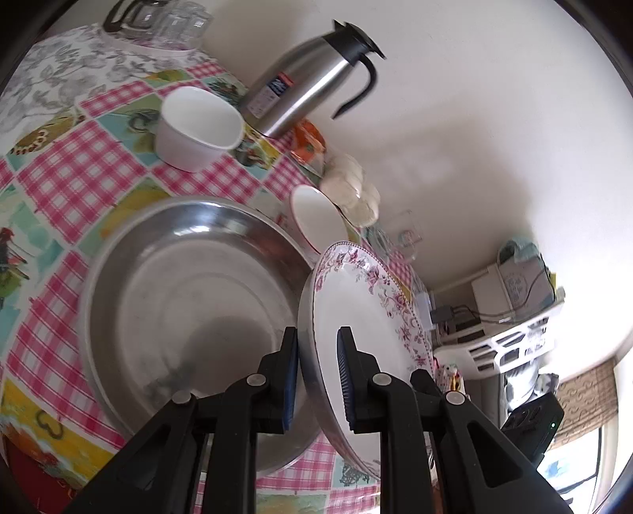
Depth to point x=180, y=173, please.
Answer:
Maybe 24 cm.
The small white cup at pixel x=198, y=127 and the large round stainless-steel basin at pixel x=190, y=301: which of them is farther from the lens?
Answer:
My answer is the small white cup.
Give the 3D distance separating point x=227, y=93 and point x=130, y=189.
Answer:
Straight line: 33 cm.
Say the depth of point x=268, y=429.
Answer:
Roughly 6 cm from the viewpoint.
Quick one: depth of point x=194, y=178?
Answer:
26 cm, roughly.
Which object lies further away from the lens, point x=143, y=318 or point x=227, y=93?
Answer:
I think point x=227, y=93.
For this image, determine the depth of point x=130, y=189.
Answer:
About 19 cm from the camera.
